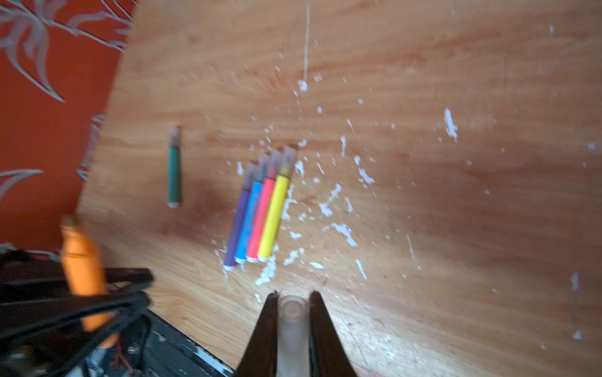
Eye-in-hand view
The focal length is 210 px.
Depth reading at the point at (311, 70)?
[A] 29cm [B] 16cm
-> [A]
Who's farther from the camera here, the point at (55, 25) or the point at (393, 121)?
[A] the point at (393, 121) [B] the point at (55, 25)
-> [B]
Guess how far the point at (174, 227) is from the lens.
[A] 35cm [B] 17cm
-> [A]
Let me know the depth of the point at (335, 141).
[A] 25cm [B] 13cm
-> [A]
